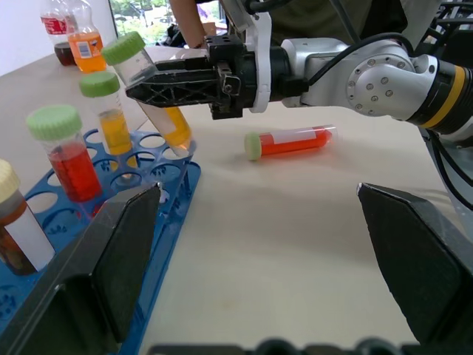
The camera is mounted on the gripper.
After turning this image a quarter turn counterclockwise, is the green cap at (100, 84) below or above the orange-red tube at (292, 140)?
Below
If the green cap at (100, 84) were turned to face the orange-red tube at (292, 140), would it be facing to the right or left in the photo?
Right
